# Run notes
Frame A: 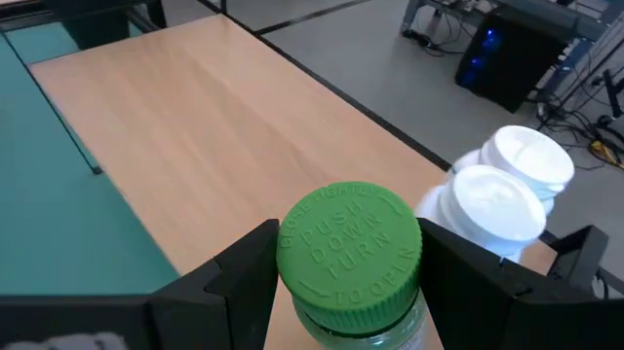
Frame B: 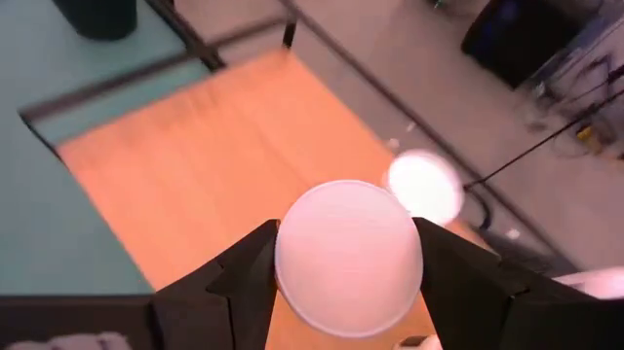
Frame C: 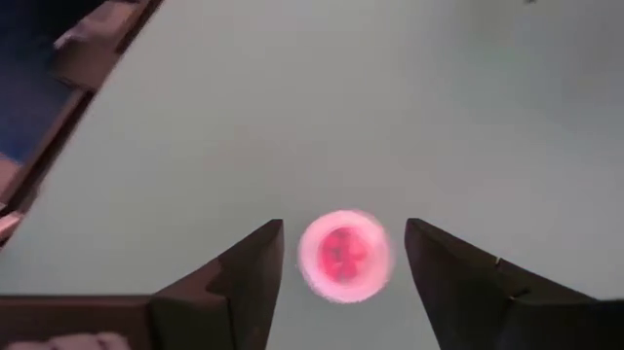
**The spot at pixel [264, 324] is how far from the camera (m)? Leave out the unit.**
0.081

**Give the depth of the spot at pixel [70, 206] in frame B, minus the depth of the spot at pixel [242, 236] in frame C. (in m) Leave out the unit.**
0.150

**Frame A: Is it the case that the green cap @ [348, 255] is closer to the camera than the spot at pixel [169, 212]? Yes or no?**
Yes.

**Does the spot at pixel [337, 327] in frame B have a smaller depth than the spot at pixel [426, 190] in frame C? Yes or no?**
Yes.

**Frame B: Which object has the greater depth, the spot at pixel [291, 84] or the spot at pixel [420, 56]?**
spot at pixel [420, 56]

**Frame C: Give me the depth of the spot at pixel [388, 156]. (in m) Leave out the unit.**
0.179

